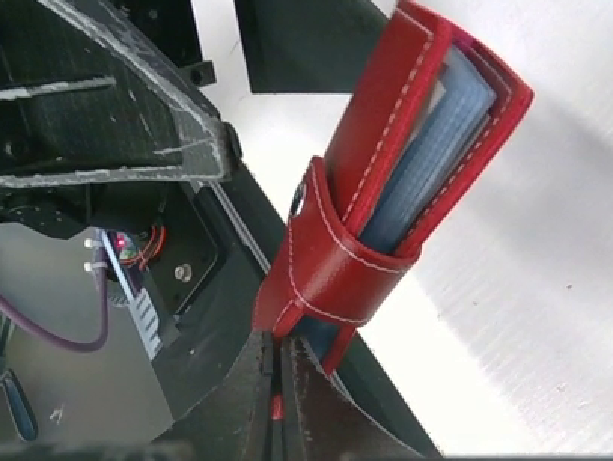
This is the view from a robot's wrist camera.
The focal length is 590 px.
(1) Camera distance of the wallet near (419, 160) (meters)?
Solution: 0.120 meters
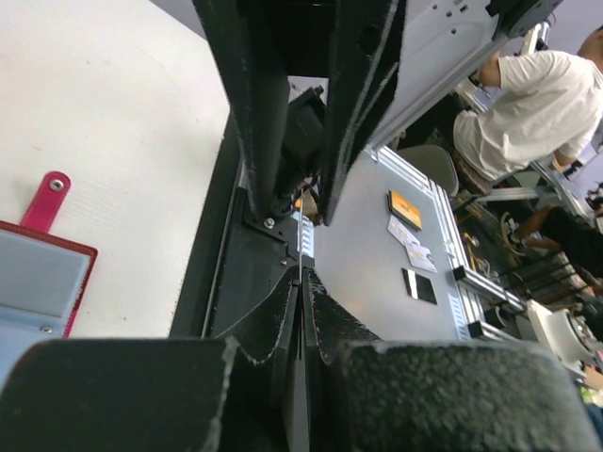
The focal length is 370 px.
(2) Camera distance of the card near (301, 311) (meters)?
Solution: 0.099 meters
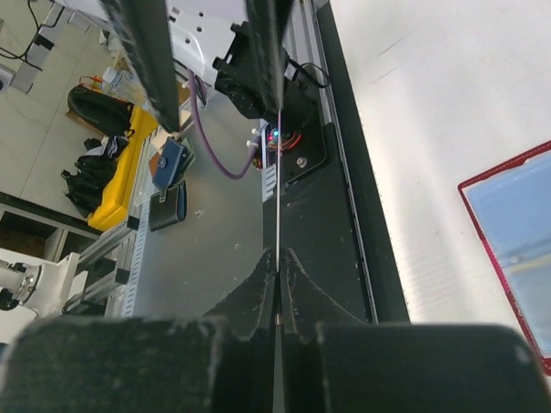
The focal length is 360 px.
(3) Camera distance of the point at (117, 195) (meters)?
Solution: 2.266 meters
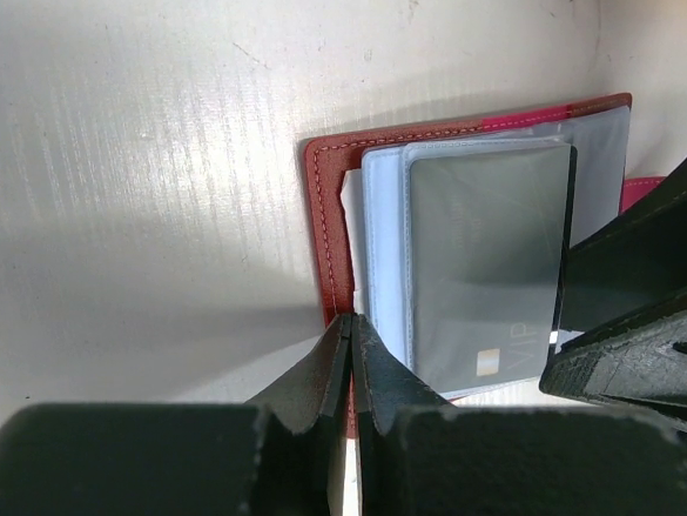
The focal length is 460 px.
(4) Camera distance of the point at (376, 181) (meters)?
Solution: 0.136 meters
